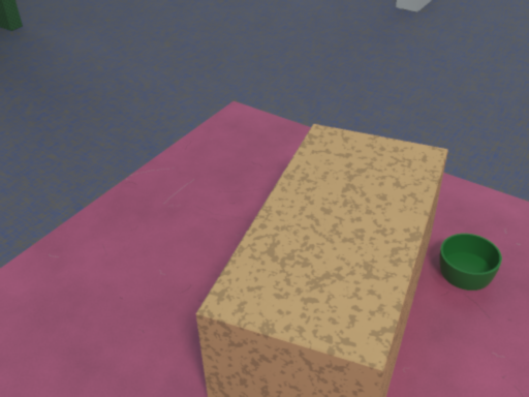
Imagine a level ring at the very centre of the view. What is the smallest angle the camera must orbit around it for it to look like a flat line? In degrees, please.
39

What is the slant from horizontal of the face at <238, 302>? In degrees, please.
0

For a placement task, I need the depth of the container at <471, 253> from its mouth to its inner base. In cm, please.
1.3

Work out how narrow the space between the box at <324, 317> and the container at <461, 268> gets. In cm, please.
0.8

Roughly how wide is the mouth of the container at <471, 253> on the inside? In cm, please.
3.2

